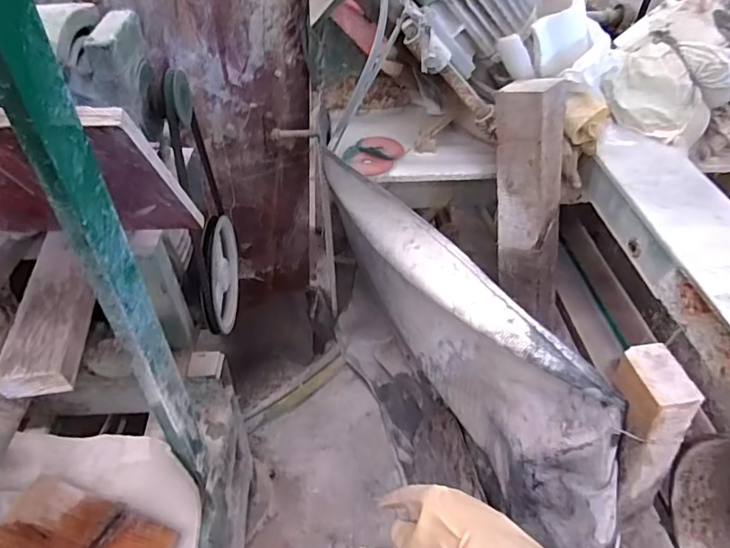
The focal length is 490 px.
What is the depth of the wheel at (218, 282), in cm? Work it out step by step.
Edges: (221, 215), (220, 335)
True size ≈ 21.2 cm
Size in pixels = √((221 - 220)² + (335 - 215)²) = 120 px
Distance = focal length · true size / size in pixels = 490 · 21.2 / 120 = 86.6 cm
